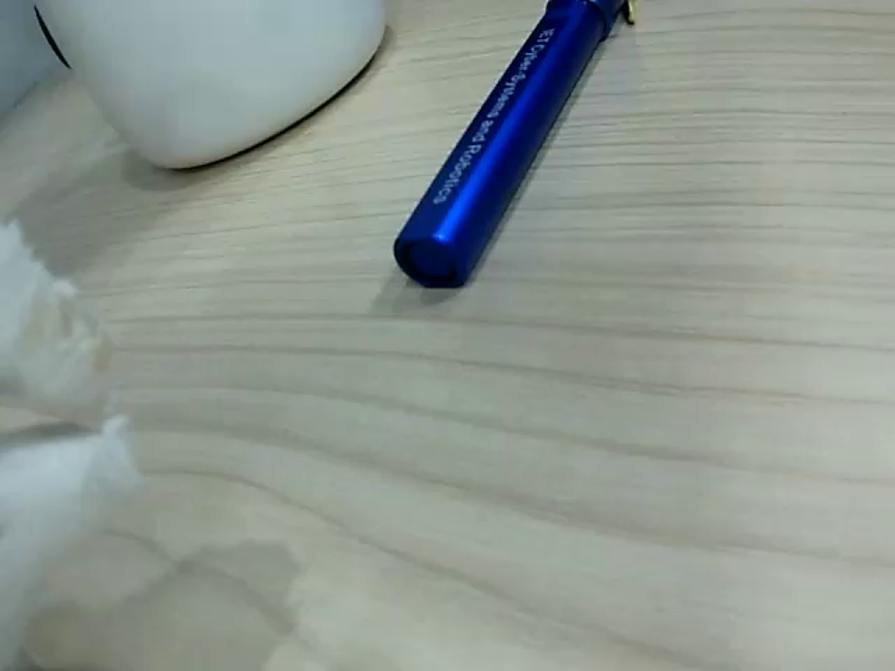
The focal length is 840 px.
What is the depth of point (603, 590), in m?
0.080
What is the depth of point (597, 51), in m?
0.159
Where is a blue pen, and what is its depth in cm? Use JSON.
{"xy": [439, 245], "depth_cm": 11.4}
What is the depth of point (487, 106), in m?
0.134
